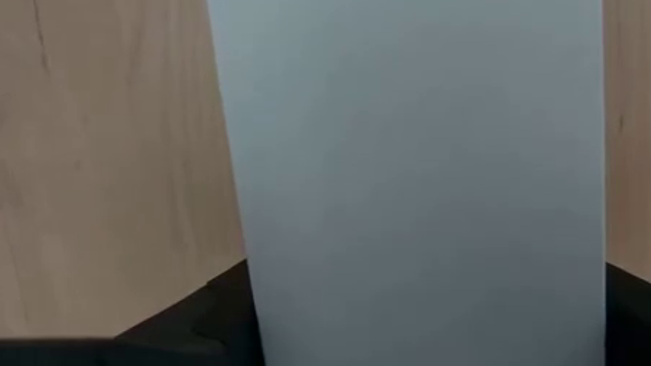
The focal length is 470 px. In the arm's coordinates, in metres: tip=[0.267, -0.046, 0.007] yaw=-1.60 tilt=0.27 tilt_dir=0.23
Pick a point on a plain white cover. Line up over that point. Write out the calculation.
Plain white cover: at (413, 124)
Going straight down, the gripper lands at: (418, 249)
Gap right in the picture ≈ -0.003 m
Gap up in the picture ≈ 0.029 m
Picture right, in the arm's axes = (cos(yaw), sin(yaw)) = (cos(-1.60), sin(-1.60)) = (-0.029, -1.000)
Picture up, in the arm's axes = (-sin(yaw), cos(yaw)) = (1.000, -0.029)
Move = gap right · picture right + gap up · picture up = -0.003 · (-0.029, -1.000) + 0.029 · (1.000, -0.029) = (0.029, 0.002) m
New position = tip + move = (0.267, -0.046) + (0.029, 0.002) = (0.296, -0.044) m
Length of the move = √(0.029² + 0.002²) = 0.029 m
Lined up to begin with (within 0.02 m)? 0.029 ≥ 0.02, so no
